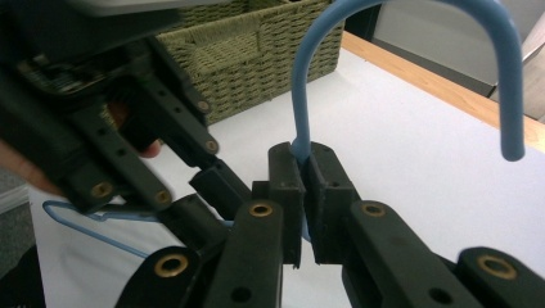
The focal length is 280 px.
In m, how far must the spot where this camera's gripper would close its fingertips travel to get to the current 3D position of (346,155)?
0.227

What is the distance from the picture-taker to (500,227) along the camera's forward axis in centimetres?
26.5

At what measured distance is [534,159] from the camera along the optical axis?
0.325 metres

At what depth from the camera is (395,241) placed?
0.197 ft

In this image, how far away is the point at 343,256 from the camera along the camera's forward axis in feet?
0.256

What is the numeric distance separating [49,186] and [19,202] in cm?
126.2

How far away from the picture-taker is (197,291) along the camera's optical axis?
55 millimetres

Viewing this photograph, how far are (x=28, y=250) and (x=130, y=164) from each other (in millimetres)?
355

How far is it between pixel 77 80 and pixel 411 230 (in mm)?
121

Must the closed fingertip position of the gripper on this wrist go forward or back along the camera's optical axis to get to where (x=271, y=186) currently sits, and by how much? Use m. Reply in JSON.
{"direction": "back", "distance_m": 0.033}

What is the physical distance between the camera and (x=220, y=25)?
0.296 m

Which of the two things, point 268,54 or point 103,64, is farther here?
point 268,54

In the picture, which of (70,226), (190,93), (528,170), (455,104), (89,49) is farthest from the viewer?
(455,104)

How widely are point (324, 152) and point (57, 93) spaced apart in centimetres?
9.7

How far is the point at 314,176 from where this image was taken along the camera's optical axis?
0.087m

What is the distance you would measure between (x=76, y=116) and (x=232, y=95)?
10.07 inches

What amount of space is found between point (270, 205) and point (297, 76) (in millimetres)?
40

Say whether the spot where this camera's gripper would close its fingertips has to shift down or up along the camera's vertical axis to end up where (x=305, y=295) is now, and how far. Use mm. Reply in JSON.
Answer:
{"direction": "down", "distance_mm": 107}

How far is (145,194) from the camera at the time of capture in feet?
0.370

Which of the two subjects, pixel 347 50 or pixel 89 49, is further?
pixel 347 50

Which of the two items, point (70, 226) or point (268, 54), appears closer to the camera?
point (70, 226)

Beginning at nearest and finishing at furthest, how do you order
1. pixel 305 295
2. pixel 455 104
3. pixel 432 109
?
pixel 305 295 → pixel 432 109 → pixel 455 104

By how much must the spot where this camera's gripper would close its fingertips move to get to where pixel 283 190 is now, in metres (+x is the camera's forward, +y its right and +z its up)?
(-0.035, -0.006, -0.004)

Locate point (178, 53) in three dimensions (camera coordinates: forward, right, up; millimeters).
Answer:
(283, -95, 102)

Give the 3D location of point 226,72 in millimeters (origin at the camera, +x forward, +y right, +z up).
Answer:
(331, -53, 96)

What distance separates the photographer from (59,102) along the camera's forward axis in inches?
4.00

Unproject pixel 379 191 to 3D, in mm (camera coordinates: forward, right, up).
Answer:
(291, 113, -40)
